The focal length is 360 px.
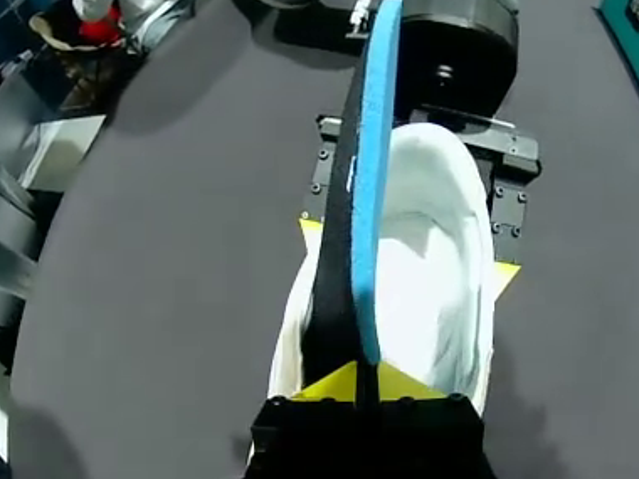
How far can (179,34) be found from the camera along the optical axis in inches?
15.73

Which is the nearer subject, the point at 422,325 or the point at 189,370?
the point at 422,325

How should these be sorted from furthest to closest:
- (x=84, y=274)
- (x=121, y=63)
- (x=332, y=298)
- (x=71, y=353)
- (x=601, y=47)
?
1. (x=121, y=63)
2. (x=601, y=47)
3. (x=84, y=274)
4. (x=71, y=353)
5. (x=332, y=298)

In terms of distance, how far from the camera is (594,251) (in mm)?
204

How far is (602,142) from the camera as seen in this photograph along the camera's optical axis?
0.784 feet

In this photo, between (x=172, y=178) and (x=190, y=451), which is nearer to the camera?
(x=190, y=451)

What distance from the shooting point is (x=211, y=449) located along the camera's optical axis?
19.7cm

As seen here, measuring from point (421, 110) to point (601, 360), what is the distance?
0.203m

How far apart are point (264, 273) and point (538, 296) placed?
7.31 inches

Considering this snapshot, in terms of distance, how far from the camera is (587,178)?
22.8cm

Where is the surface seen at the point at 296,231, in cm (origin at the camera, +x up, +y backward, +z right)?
(0.6, -25.0, -1.6)

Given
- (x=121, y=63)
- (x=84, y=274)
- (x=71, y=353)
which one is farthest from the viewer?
(x=121, y=63)

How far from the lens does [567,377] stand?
176 millimetres

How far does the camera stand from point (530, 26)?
31.7cm

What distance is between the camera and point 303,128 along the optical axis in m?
0.287

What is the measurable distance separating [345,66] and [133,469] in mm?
389

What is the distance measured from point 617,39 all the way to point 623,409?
1.477 feet

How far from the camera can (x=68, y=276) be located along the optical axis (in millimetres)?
271

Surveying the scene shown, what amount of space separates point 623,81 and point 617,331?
0.297m

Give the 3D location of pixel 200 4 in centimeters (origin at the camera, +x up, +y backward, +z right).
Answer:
(34.9, -43.2, -19.2)

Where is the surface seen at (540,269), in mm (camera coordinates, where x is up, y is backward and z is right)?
(-21, -208, 149)

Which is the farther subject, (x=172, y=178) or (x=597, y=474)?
(x=172, y=178)

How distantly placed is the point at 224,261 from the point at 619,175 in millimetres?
333
